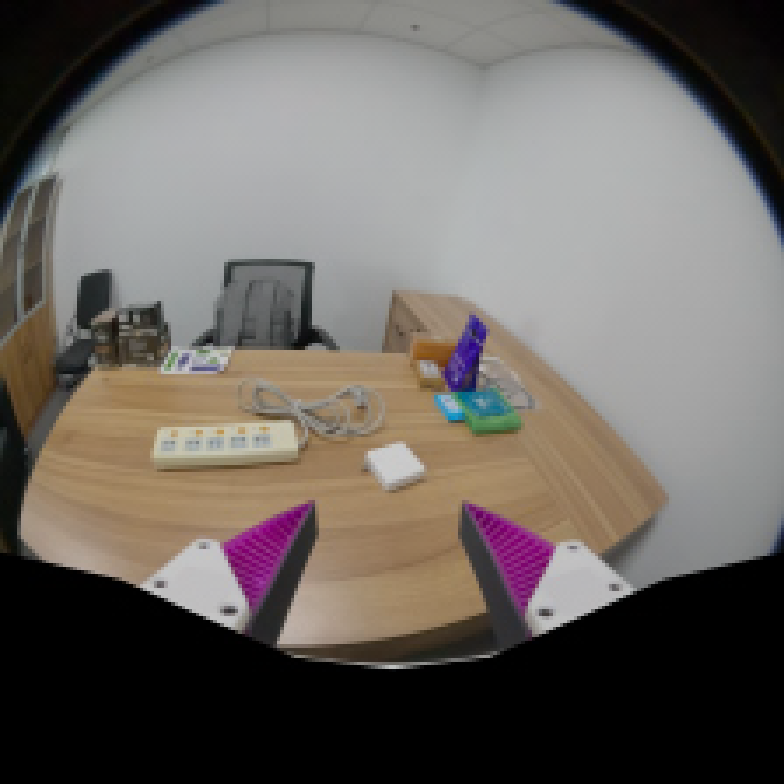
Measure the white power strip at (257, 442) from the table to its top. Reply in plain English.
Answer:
The white power strip at (257, 442) rises 1.4 inches from the table.
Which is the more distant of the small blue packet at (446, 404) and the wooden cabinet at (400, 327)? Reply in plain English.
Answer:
Depth comparison of the small blue packet at (446, 404) and the wooden cabinet at (400, 327): the farther is the wooden cabinet.
